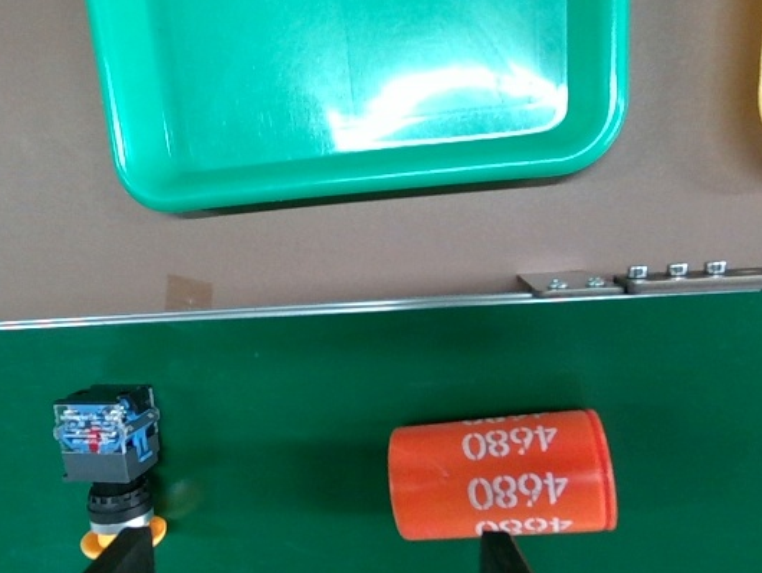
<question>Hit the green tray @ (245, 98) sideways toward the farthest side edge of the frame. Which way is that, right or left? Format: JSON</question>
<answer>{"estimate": "right"}</answer>
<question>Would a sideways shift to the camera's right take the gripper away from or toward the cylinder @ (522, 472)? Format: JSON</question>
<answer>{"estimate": "toward"}</answer>
